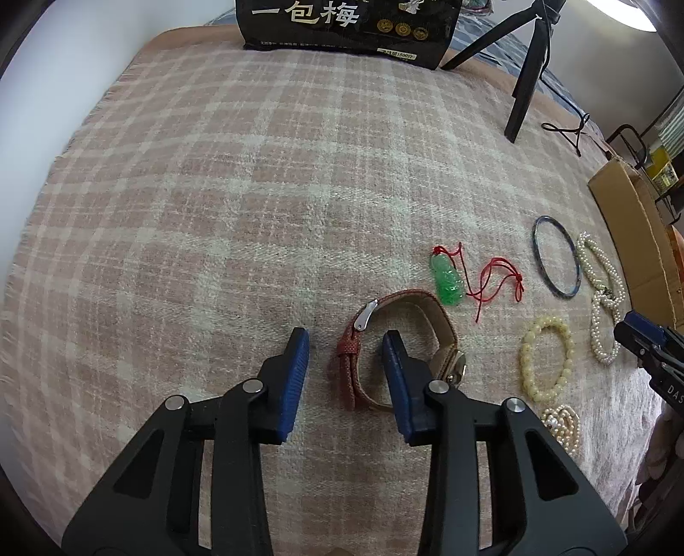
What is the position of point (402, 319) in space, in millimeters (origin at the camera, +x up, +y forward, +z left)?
(-24, 128, -29)

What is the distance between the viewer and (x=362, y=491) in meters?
0.10

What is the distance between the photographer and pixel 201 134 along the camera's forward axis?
150 millimetres

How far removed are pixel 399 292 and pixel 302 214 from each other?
66 millimetres

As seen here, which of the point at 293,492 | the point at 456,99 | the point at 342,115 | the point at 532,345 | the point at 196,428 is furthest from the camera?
the point at 456,99

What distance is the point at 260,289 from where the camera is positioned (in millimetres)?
123

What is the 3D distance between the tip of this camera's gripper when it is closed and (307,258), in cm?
4.4

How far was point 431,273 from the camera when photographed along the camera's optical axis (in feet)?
0.46

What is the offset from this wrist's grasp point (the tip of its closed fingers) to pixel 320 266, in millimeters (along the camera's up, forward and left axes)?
(37, 1, 11)

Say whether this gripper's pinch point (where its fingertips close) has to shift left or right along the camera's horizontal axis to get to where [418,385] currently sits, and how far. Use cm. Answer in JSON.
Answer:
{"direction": "right", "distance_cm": 2.5}

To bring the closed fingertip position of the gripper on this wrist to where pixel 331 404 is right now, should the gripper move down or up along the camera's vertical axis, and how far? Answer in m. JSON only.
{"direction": "down", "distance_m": 0.027}

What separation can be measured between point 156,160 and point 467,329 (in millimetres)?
228

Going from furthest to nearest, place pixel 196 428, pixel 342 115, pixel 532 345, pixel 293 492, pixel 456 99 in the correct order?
pixel 456 99 → pixel 342 115 → pixel 532 345 → pixel 293 492 → pixel 196 428

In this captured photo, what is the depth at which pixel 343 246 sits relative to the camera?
13.7cm

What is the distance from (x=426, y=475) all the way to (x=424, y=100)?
0.28 m

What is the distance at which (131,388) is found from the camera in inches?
3.68

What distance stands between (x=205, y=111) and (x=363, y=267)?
173 millimetres

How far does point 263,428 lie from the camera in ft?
0.21

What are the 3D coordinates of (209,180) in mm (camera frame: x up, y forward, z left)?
(54, 139, 81)

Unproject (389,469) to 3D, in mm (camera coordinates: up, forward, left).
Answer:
(-98, 100, -23)

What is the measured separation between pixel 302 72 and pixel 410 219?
0.18m

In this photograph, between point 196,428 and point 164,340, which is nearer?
point 196,428

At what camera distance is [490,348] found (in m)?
0.13

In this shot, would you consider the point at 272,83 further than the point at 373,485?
Yes

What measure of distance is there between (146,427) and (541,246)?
247 mm

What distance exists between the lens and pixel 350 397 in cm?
10.7

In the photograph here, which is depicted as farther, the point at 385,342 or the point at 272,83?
the point at 272,83
